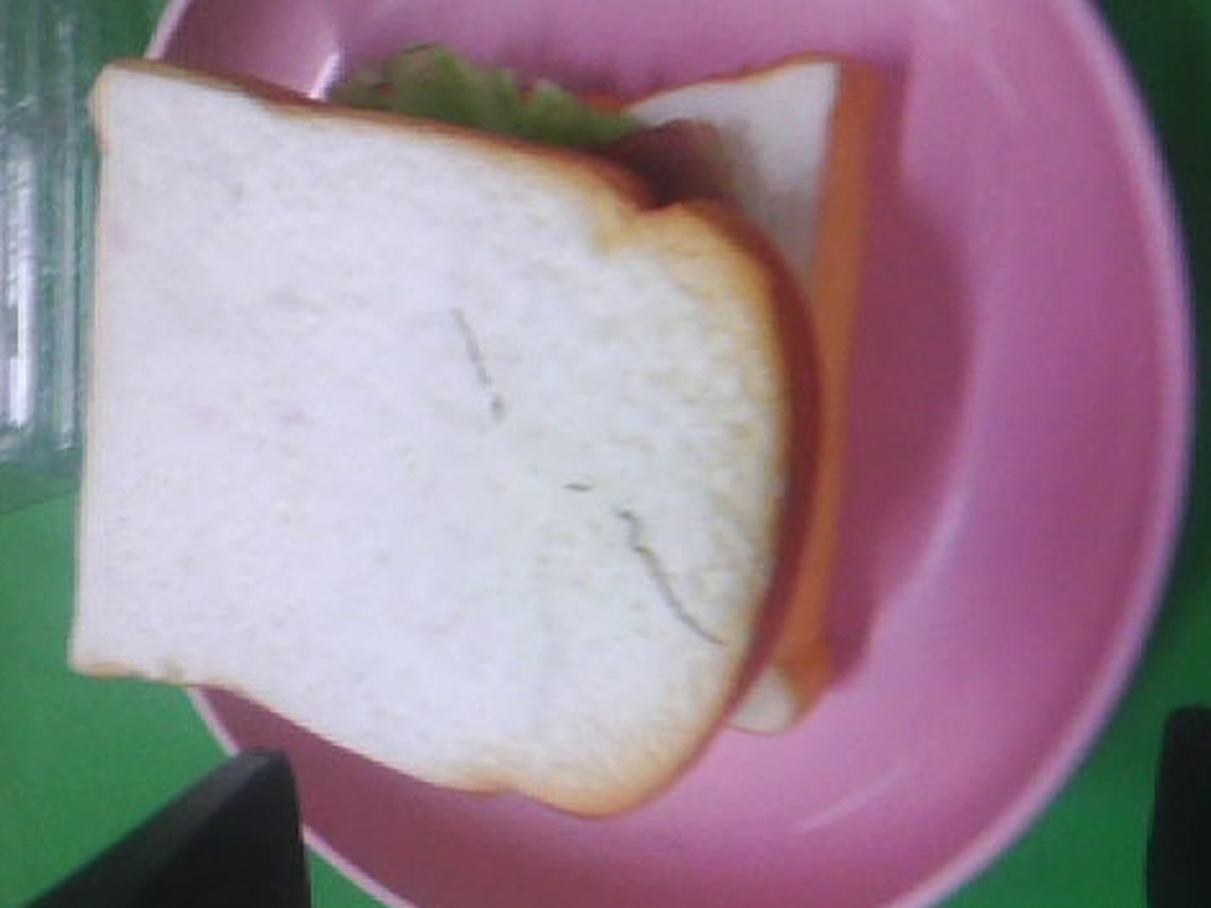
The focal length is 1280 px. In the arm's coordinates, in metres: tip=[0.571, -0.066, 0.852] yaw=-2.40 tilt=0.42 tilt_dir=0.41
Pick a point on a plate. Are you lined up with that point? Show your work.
Plate: at (1024, 366)
Spot straight below the gripper: (937, 533)
Error right in the image ≈ 0.012 m
Error up in the image ≈ 0.030 m
Image right, in the arm's axes = (cos(yaw), sin(yaw)) = (cos(-2.40), sin(-2.40)) = (-0.737, -0.675)
Image up, in the arm's axes = (-sin(yaw), cos(yaw)) = (0.675, -0.737)
Move = error right × image right + error up × image up = 0.012 × (-0.737, -0.675) + 0.030 × (0.675, -0.737) = (0.011, -0.030) m
New position = tip + move = (0.571, -0.066) + (0.011, -0.030) = (0.582, -0.096) m
Length of the move = √(0.011² + (-0.030)²) = 0.032 m
Lined up (within 0.02 m)? 0.032 ≥ 0.02, so no
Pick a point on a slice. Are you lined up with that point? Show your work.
Slice: at (440, 472)
Spot straight below the gripper: (937, 533)
Error right in the image ≈ -0.064 m
Error up in the image ≈ 0.016 m
Image right, in the arm's axes = (cos(yaw), sin(yaw)) = (cos(-2.40), sin(-2.40)) = (-0.737, -0.675)
Image up, in the arm's axes = (-sin(yaw), cos(yaw)) = (0.675, -0.737)
Move = error right × image right + error up × image up = -0.064 × (-0.737, -0.675) + 0.016 × (0.675, -0.737) = (0.058, 0.031) m
New position = tip + move = (0.571, -0.066) + (0.058, 0.031) = (0.629, -0.035) m
Length of the move = √(0.058² + 0.031²) = 0.066 m
Lined up (within 0.02 m)? 0.066 ≥ 0.02, so no
